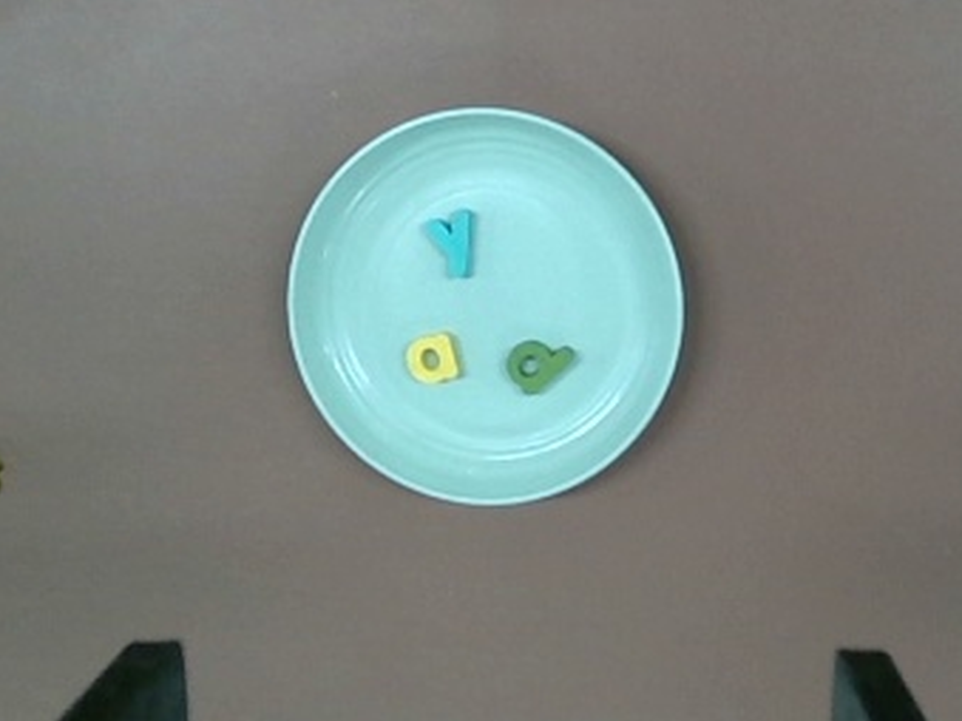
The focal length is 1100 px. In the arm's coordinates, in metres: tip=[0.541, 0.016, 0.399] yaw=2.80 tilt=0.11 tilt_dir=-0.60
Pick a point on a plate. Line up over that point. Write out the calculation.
Plate: at (568, 276)
Where the gripper would land: (646, 323)
Gap right in the picture ~ -0.039 m
Gap up in the picture ~ 0.023 m
Picture right, in the arm's axes = (cos(yaw), sin(yaw)) = (cos(2.80), sin(2.80)) = (-0.942, 0.335)
Picture up, in the arm's axes = (-sin(yaw), cos(yaw)) = (-0.335, -0.942)
Move = gap right * picture right + gap up * picture up = -0.039 * (-0.942, 0.335) + 0.023 * (-0.335, -0.942) = (0.029, -0.035) m
Goal = tip + move = (0.541, 0.016) + (0.029, -0.035) = (0.570, -0.019) m
Distance to move = sqrt(0.029**2 + (-0.035)**2) = 0.045 m
Already lined up (within 0.02 m)? 0.045 >= 0.02, so no
